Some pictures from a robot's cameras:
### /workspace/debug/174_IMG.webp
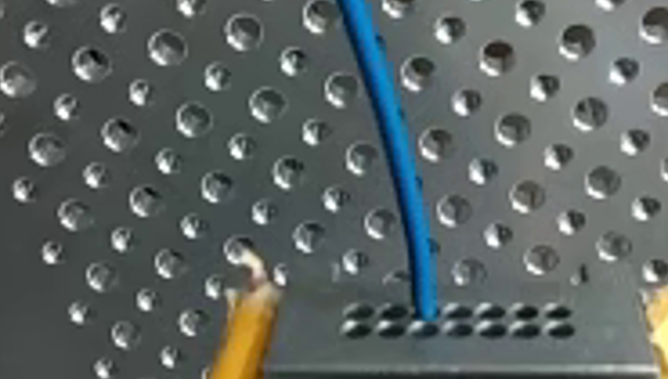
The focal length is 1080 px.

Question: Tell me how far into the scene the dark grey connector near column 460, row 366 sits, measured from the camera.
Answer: 11.2 centimeters

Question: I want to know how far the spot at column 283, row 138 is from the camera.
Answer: 28.5 centimeters

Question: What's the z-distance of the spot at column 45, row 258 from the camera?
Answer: 31.0 centimeters

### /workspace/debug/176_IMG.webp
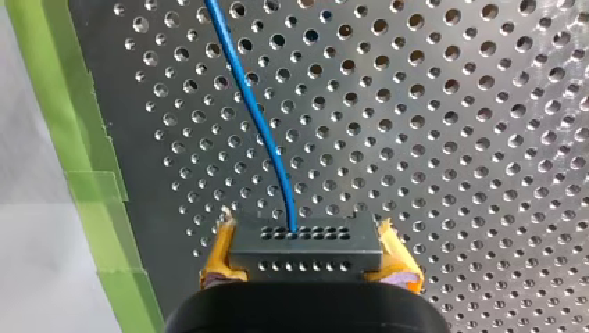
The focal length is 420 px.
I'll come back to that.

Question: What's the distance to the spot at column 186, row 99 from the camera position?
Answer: 27.1 centimeters

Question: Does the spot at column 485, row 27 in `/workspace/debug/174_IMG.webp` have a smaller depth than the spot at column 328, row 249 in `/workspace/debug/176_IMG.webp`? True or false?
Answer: false

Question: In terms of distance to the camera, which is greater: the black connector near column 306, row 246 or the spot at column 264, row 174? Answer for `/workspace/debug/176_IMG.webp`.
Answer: the spot at column 264, row 174

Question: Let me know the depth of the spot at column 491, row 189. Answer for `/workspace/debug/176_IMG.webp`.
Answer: 28.5 centimeters

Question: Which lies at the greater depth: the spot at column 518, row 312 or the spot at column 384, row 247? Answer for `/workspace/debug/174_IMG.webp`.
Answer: the spot at column 384, row 247

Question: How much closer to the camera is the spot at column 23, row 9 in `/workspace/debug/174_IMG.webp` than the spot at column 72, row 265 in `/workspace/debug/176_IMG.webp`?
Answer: 7.4 centimeters

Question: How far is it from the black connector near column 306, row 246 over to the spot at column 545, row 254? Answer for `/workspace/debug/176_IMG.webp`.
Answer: 26.6 centimeters

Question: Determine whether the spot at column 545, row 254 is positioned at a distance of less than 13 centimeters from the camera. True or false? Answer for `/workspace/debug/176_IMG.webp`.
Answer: false

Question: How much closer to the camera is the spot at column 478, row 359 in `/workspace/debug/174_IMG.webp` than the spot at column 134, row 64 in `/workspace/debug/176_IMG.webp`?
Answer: 15.1 centimeters

